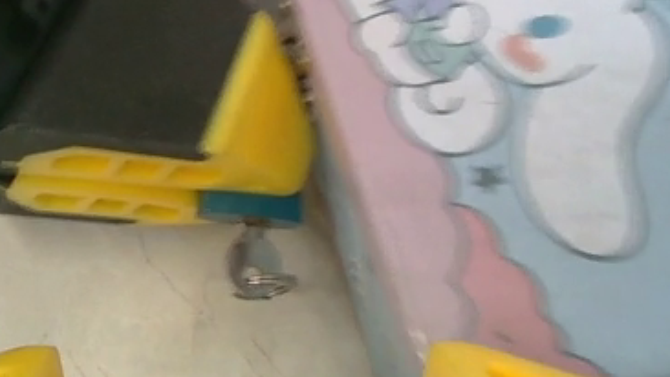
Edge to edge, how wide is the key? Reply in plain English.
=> The key is roughly 1.5 centimeters across.
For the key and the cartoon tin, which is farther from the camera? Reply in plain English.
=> Of the key and the cartoon tin, the one sitting further away is the key.
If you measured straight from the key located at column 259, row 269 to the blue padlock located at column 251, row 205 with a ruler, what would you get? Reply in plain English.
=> The distance from the key to the blue padlock is 4.3 centimeters.
